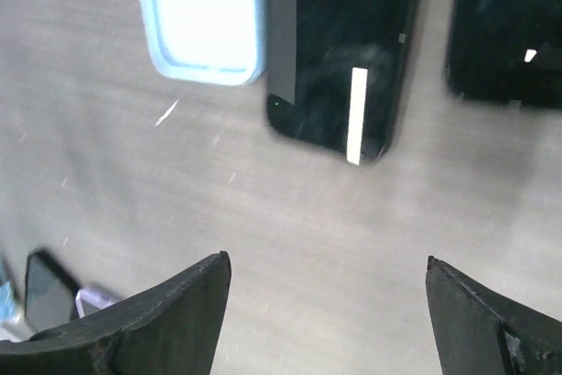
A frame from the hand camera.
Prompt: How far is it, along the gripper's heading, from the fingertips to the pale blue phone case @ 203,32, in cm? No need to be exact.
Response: 13 cm

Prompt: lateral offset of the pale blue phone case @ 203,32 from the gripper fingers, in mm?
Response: left 68 mm

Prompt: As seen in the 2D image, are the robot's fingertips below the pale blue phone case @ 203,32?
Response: yes

